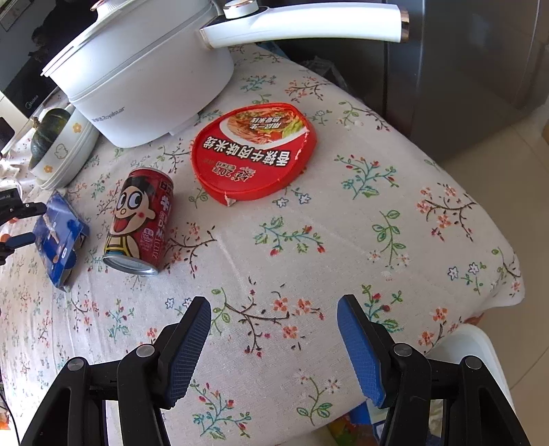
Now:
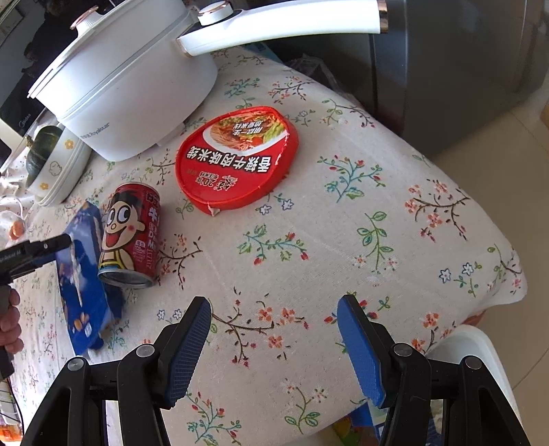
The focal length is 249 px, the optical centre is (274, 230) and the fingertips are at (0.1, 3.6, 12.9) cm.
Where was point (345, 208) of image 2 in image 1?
[361, 205]
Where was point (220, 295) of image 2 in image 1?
[234, 284]
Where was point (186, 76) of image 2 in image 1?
[205, 67]
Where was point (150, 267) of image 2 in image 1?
[156, 256]
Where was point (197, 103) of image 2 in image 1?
[212, 95]
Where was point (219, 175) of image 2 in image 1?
[236, 166]
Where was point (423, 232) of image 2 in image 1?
[434, 232]
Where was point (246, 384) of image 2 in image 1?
[258, 375]
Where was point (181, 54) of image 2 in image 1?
[203, 44]
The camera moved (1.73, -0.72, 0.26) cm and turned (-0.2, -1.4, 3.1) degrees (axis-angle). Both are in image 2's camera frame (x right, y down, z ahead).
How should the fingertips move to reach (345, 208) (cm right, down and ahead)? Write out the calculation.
Match in image 1: (361, 205)
Lens distortion: too large to triangulate
Depth ~ 17.6 cm
Right of the camera = (x - centre x) * depth / focal length = (345 - 274) * 17.6 / 249 = 5.0 cm
Down from the camera = (y - centre y) * depth / focal length = (208 - 230) * 17.6 / 249 = -1.6 cm
Offset = (right, down, depth) - fingertips = (5.0, -1.6, 17.6) - (0.1, 3.6, 12.9) = (4.9, -5.2, 4.7) cm
If I closed now, would that point be between the fingertips? no
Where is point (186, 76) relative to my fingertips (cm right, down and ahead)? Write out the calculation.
Match in image 1: (205, 67)
Lens distortion: too large to triangulate
Depth ~ 23.3 cm
Right of the camera ~ -10.2 cm
Down from the camera ~ -17.7 cm
Offset = (right, down, depth) - fingertips = (-10.2, -17.7, 23.3) - (0.1, 3.6, 12.9) = (-10.3, -21.3, 10.4) cm
If I closed now, would that point be between the fingertips? no
